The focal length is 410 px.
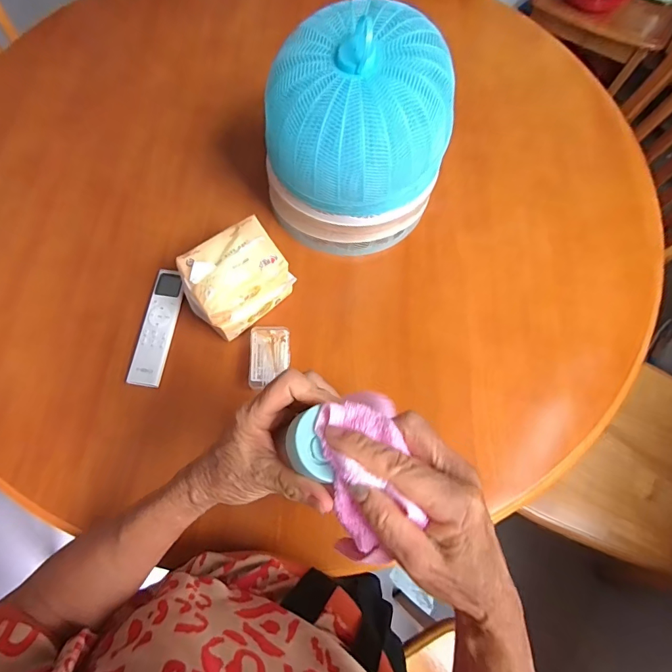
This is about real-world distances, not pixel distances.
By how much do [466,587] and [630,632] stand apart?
128.7 cm

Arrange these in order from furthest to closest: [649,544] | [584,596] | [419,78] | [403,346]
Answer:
[584,596] → [649,544] → [403,346] → [419,78]

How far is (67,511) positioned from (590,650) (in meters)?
1.401

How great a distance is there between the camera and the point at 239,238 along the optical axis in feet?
1.722

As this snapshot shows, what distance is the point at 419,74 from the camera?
476mm

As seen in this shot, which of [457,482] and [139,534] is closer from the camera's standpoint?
[457,482]

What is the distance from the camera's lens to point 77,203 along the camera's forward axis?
63.1 cm

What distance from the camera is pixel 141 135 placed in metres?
0.701

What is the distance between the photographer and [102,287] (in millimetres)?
579

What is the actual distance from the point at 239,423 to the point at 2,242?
24.28 inches

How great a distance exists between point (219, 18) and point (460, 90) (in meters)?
0.485

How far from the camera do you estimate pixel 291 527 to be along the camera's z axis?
1.635 feet

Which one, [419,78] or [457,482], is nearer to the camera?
[457,482]

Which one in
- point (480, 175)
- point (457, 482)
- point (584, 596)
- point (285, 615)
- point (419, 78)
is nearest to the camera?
point (457, 482)

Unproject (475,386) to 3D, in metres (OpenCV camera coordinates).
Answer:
(0.179, 0.068, 0.587)

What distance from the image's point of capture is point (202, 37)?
2.591 feet

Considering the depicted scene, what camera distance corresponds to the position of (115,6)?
804mm

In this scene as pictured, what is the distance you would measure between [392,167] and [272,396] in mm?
338

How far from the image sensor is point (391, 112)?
0.468 meters

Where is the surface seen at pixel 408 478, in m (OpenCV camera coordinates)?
(0.037, 0.078, 0.233)

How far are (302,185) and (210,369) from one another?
27.4 centimetres

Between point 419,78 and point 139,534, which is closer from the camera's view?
point 139,534

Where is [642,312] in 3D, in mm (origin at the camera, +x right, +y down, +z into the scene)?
(415, -33, 642)
